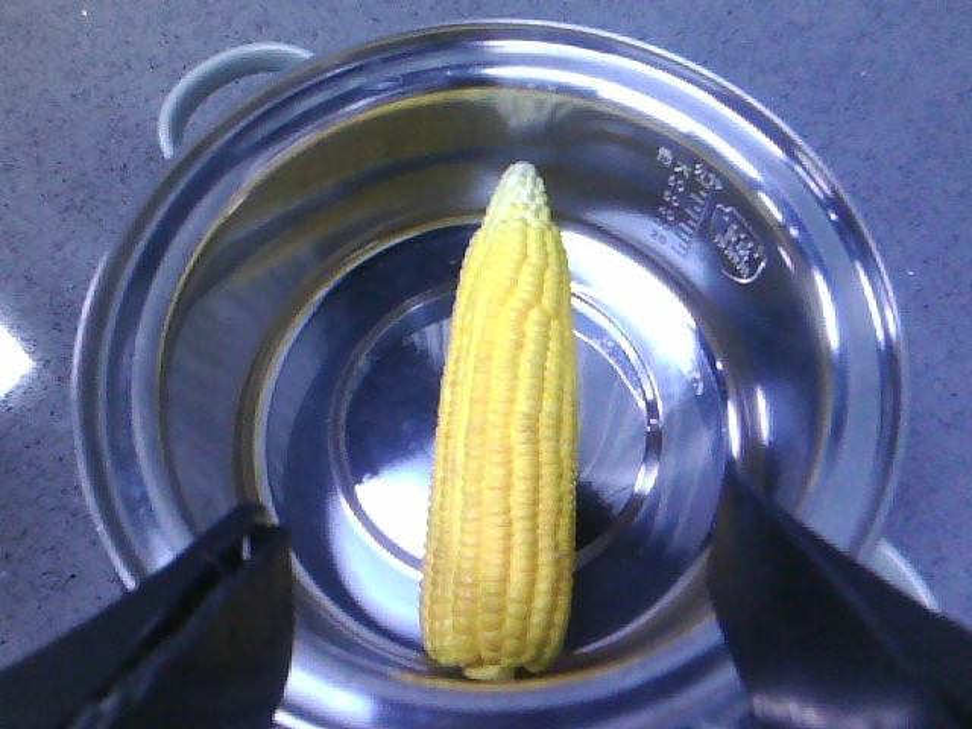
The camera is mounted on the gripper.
What is the distance between the camera and the pot @ x=199, y=304 in cm?
Answer:
24.6 centimeters
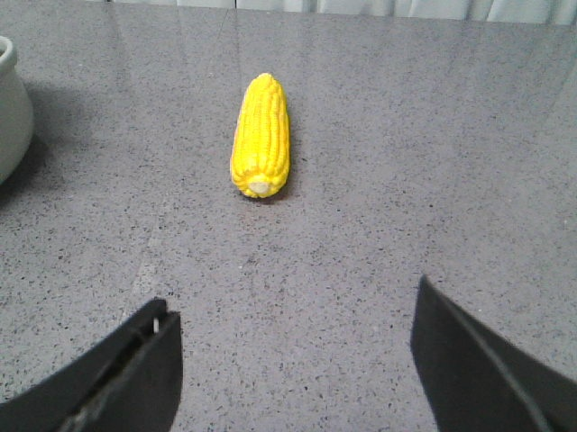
What is the distance between the camera and the corn @ x=262, y=135 in cm?
Answer:
39.0 centimeters
